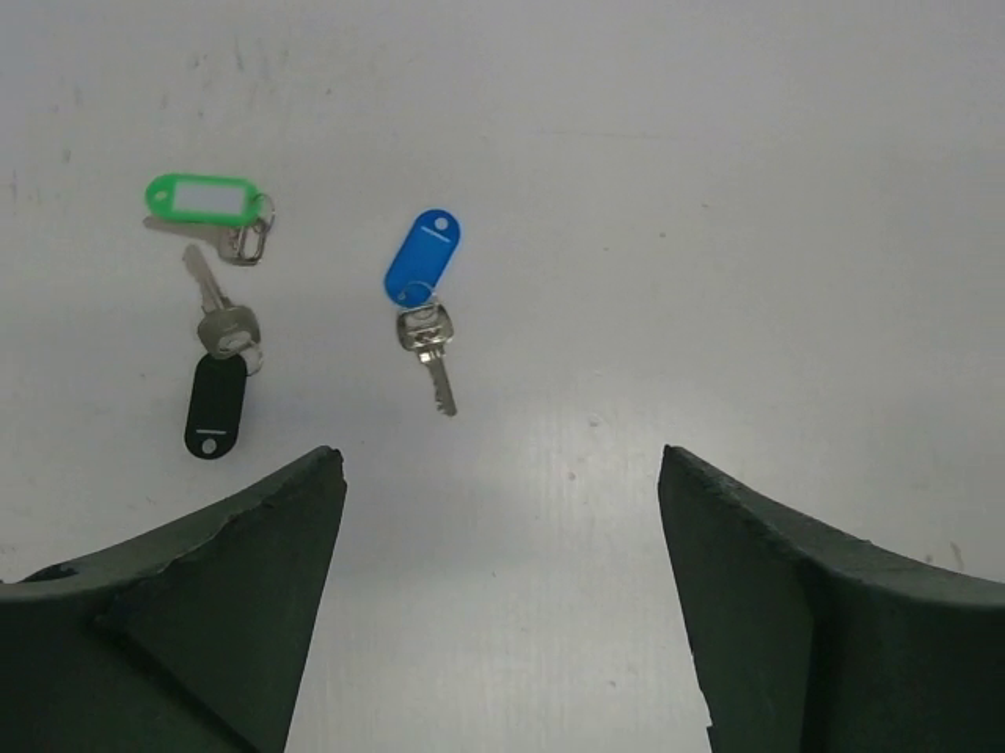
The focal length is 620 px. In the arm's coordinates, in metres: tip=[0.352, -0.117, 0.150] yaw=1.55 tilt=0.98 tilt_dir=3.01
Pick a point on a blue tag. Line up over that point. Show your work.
Blue tag: at (420, 262)
Going straight down, the gripper lands at: (461, 449)
Gap right in the picture ≈ -0.020 m
Gap up in the picture ≈ 0.086 m
Picture right, in the arm's axes = (cos(yaw), sin(yaw)) = (cos(1.55), sin(1.55)) = (0.021, 1.000)
Picture up, in the arm's axes = (-sin(yaw), cos(yaw)) = (-1.000, 0.021)
Move = gap right * picture right + gap up * picture up = -0.020 * (0.021, 1.000) + 0.086 * (-1.000, 0.021) = (-0.086, -0.018) m
Goal = tip + move = (0.352, -0.117) + (-0.086, -0.018) = (0.266, -0.135) m
Distance to move = sqrt((-0.086)^2 + (-0.018)^2) = 0.088 m
Already lined up (within 0.02 m)? 0.088 >= 0.02, so no
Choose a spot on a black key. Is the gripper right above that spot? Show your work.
Black key: at (214, 407)
Going straight down, the gripper lands at: (461, 449)
Gap right in the picture ≈ -0.106 m
Gap up in the picture ≈ 0.018 m
Picture right, in the arm's axes = (cos(yaw), sin(yaw)) = (cos(1.55), sin(1.55)) = (0.021, 1.000)
Picture up, in the arm's axes = (-sin(yaw), cos(yaw)) = (-1.000, 0.021)
Move = gap right * picture right + gap up * picture up = -0.106 * (0.021, 1.000) + 0.018 * (-1.000, 0.021) = (-0.020, -0.106) m
Goal = tip + move = (0.352, -0.117) + (-0.020, -0.106) = (0.332, -0.223) m
Distance to move = sqrt((-0.020)^2 + (-0.106)^2) = 0.108 m
Lined up (within 0.02 m)? 0.108 >= 0.02, so no
